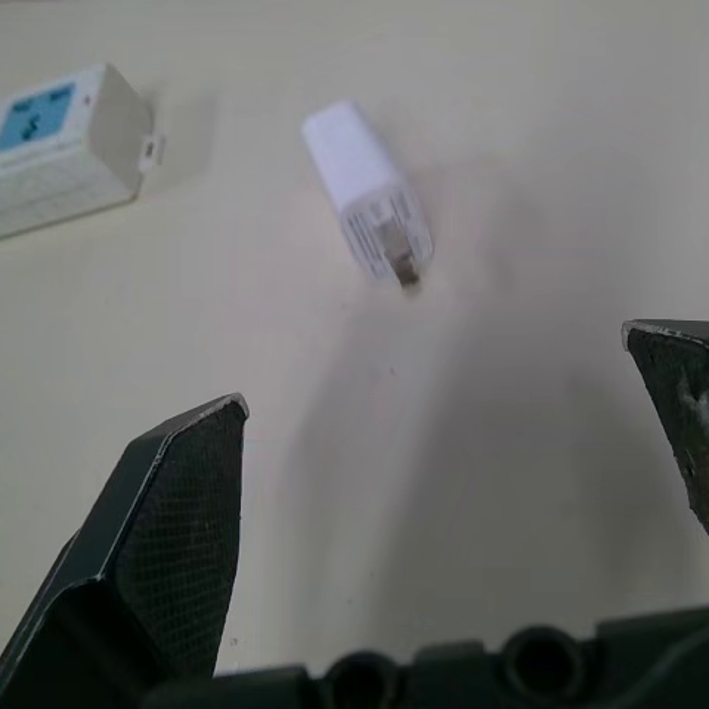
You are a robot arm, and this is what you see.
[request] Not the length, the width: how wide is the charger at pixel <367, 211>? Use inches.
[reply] Close to 0.8 in.
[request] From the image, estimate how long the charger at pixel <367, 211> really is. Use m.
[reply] It comes to about 0.060 m.
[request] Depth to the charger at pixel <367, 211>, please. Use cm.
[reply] Estimated at 15.8 cm.
